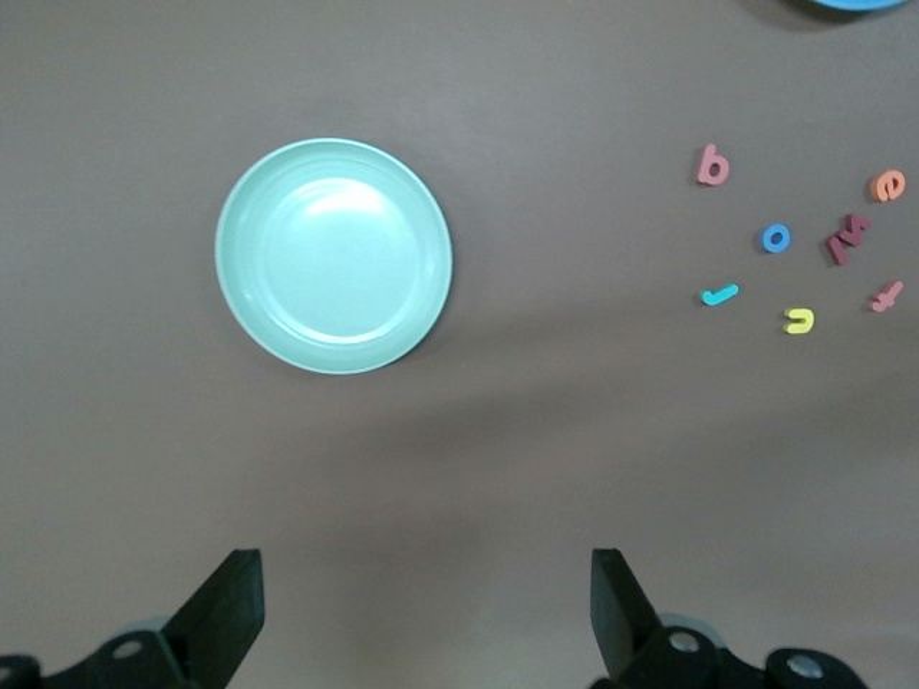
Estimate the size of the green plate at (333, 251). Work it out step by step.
Real size ≈ 19.8 cm
Opposite edges: (216, 256), (451, 256)
Size in pixels = 451 - 216 = 235 px
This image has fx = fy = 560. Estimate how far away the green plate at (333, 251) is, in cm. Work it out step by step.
Depth = focal length × real size / size in pixels = 560 × 19.8 / 235 = 47.2 cm
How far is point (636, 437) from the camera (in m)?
0.542
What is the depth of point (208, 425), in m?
0.523
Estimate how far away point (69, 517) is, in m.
0.538
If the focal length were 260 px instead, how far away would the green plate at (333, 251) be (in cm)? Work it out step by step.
Depth = focal length × real size / size in pixels = 260 × 19.8 / 235 = 21.9 cm
